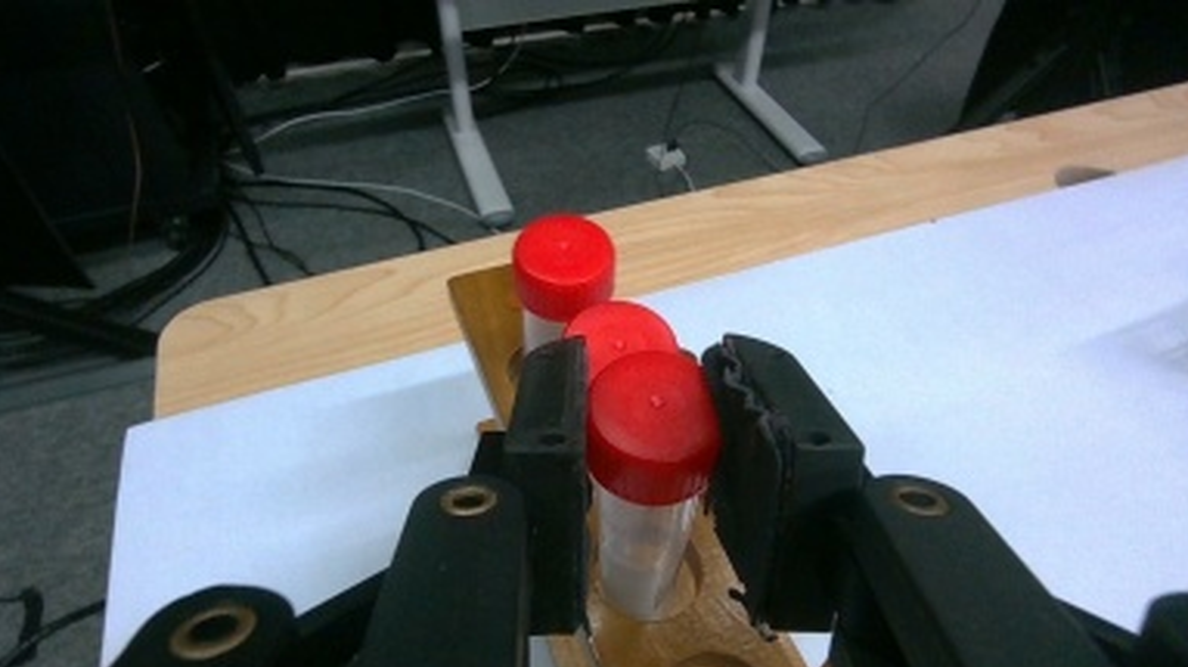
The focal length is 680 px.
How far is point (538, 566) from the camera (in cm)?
7.8
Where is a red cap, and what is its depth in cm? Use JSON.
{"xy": [656, 438], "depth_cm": 8.8}
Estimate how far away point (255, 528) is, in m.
0.239
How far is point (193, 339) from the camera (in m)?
0.333
